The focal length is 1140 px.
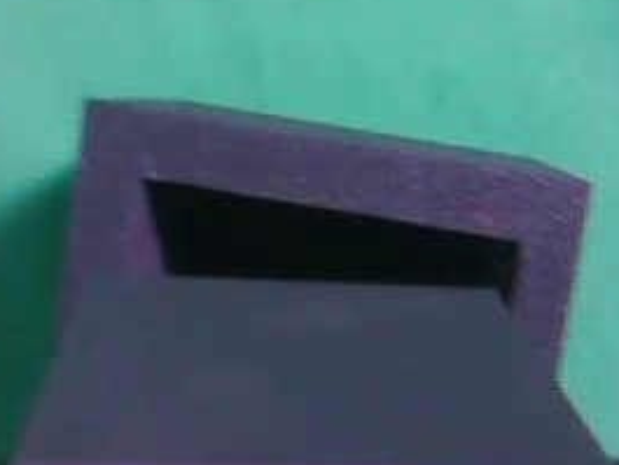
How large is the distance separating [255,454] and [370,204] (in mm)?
76

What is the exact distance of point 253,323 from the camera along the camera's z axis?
141 millimetres

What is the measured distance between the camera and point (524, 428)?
11.5 centimetres

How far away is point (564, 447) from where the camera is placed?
11.2 cm

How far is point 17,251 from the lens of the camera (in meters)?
0.263

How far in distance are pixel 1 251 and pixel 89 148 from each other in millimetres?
92

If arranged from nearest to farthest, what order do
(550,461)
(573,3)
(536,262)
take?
(550,461), (536,262), (573,3)

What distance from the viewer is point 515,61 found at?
0.820ft

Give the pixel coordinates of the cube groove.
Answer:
(330, 237)

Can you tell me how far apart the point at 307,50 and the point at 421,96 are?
0.027 meters

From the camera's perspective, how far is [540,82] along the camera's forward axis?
25.0cm

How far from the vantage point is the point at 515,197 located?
174 mm

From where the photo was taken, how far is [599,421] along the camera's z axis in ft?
0.845

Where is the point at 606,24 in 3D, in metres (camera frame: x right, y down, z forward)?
(0.064, -0.045, 0.248)

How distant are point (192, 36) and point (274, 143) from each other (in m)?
0.085

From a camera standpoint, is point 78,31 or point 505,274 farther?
point 78,31

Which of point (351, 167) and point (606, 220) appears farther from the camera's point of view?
point (606, 220)

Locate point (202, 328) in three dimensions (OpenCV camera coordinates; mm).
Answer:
(-13, 12, 138)
